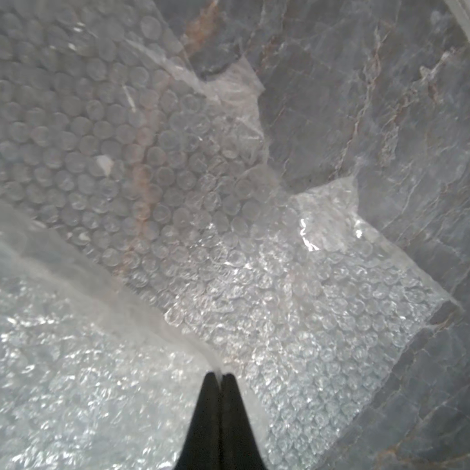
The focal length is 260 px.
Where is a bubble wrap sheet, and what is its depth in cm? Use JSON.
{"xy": [49, 100], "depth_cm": 12.8}
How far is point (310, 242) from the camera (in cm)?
14.9
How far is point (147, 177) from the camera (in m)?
0.137
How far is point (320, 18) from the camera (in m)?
0.135
